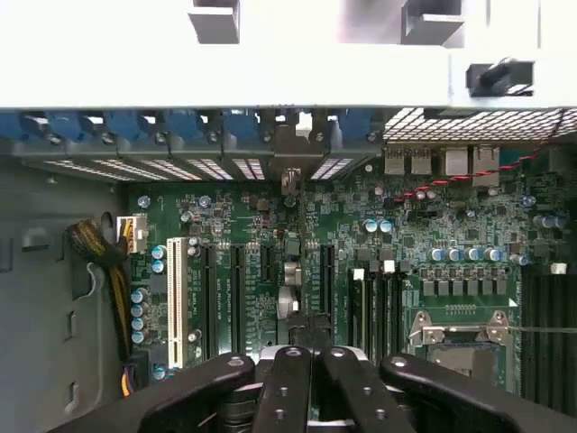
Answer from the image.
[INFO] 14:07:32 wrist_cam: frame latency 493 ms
Question: Along the viewing direction, how far away is the green motherboard at (271, 226)? Report lengths in centimetres. Reply in plain English.
Answer: Relative to the camera, the green motherboard at (271, 226) sits at a depth of 24.6 cm.

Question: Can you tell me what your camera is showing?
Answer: Your black gripper is reaching in from the bottom over a green circuit board with slots and connectors inside a metal computer case.

Question: In terms of distance to the camera, which is greater: the point at (223, 125) or the point at (317, 183)? Reply in plain English.
Answer: Ranking the point at (223, 125) and the point at (317, 183) by depth, the farther comes out as the point at (317, 183).

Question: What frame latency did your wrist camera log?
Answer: 493 ms

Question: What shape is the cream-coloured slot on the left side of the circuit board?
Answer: A long, narrow rectangle.

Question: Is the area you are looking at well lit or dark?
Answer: It is well lit, with the pale surface at the top looking very bright.

Question: Which is further off, the point at (164, 215) or the point at (296, 60)? Reply in plain English.
Answer: In terms of distance to the camera, between the point at (164, 215) and the point at (296, 60) the larger belongs to the point at (164, 215).

